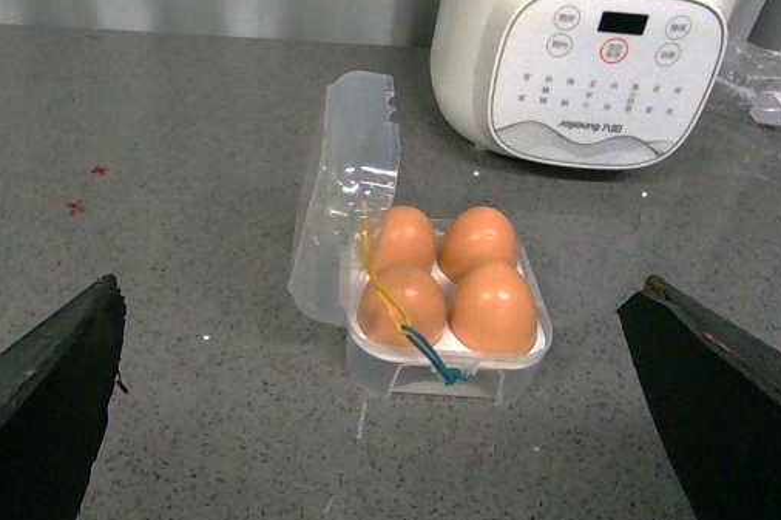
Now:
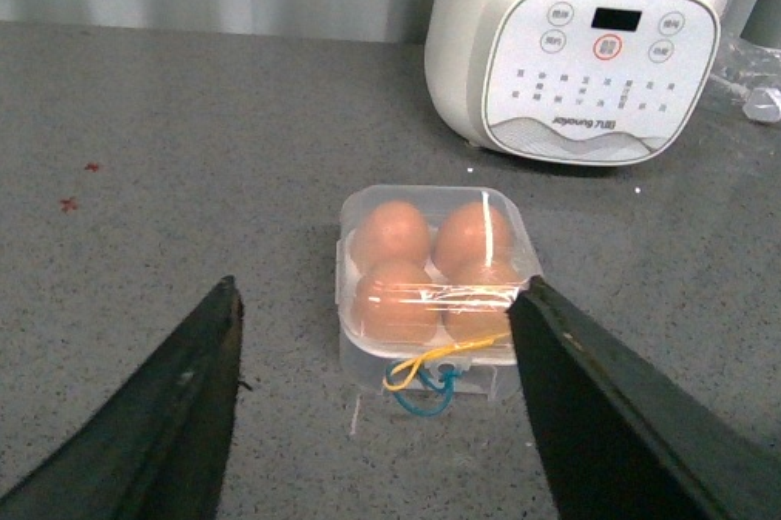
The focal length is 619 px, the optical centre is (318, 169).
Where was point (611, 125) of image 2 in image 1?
[618, 129]
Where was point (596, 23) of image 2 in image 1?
[602, 27]
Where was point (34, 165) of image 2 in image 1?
[42, 168]
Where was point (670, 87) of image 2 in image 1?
[677, 90]
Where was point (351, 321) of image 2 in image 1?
[357, 325]
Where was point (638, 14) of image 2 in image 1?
[644, 18]
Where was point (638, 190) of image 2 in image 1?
[644, 194]
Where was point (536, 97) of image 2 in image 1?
[542, 101]
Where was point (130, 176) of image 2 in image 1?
[137, 179]
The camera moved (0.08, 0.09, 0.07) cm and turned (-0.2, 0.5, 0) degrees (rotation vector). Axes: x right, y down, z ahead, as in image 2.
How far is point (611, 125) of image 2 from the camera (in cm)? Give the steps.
Match in image 1: (618, 129)
Lens distortion: small
Corrected for the turn = (618, 129) rotated by (0.2, -0.5, 0) degrees = (611, 127)
Shift in y = 127 − 125 = 2 px, too small to triangulate
Depth ≈ 44.6 cm
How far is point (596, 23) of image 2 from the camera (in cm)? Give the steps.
Match in image 1: (602, 27)
Lens distortion: small
Corrected for the turn = (602, 27) rotated by (0.2, -0.5, 0) degrees = (596, 25)
Shift in y = 25 − 23 = 2 px, too small to triangulate
Depth ≈ 40.8 cm
